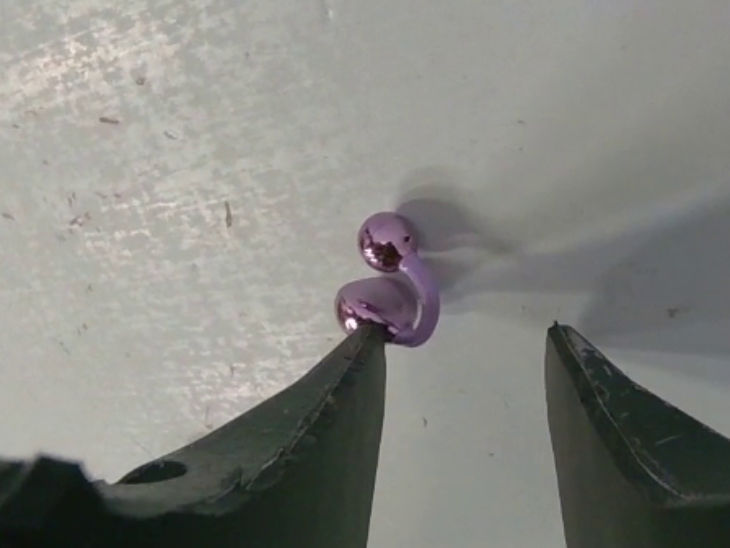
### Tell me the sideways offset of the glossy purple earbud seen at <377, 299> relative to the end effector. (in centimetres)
Estimate: 2.0 centimetres left.

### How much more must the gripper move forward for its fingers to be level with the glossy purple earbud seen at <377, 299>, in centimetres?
Something like 1.1 centimetres.

